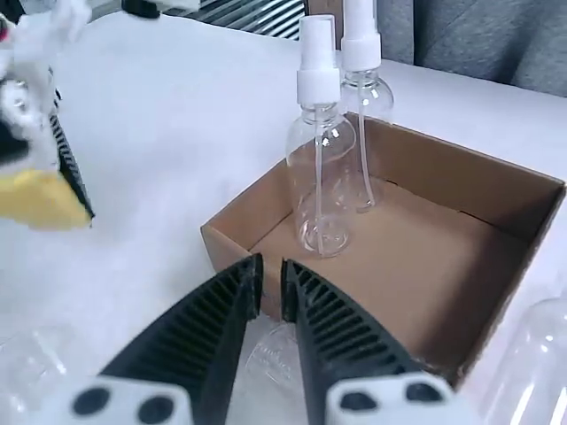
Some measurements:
Q: If you measured from the camera, would the spot at (x=419, y=397) or the spot at (x=412, y=57) be closer?
A: the spot at (x=419, y=397)
Q: distance from camera to the spot at (x=313, y=249)? A rough figure will do. Write numbers in words.
A: thirty centimetres
Q: What depth would a depth sensor at the camera report for the spot at (x=121, y=26)? A rough figure will do. Write numbers in words.
A: seventy centimetres
Q: How far apart, point to point, are the spot at (x=391, y=396) and the spot at (x=412, y=57)? A rough figure will do. Write numbers in words.
A: fifty-five centimetres
